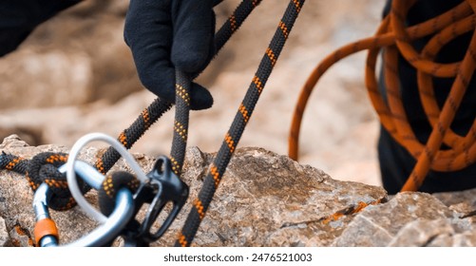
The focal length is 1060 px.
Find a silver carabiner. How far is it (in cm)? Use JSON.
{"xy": [97, 233], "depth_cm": 67.3}
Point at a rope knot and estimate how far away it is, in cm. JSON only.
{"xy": [52, 179], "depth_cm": 74.6}
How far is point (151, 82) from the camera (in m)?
0.806
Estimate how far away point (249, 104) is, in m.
0.780
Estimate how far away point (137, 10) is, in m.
0.811
